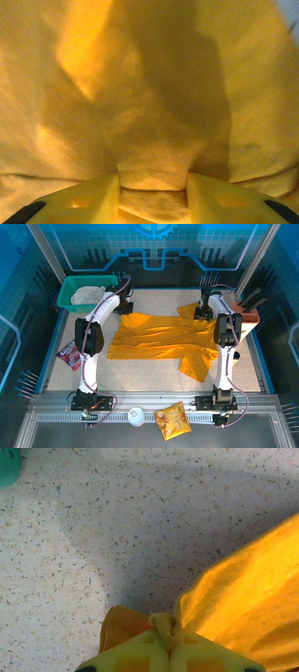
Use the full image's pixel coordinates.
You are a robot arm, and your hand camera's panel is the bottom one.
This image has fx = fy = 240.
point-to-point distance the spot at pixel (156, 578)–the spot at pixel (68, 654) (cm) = 10.7
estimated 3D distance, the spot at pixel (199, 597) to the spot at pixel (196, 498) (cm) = 7.6
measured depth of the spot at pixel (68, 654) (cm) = 21.6
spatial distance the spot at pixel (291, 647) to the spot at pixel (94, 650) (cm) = 16.7
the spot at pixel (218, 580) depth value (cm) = 17.3
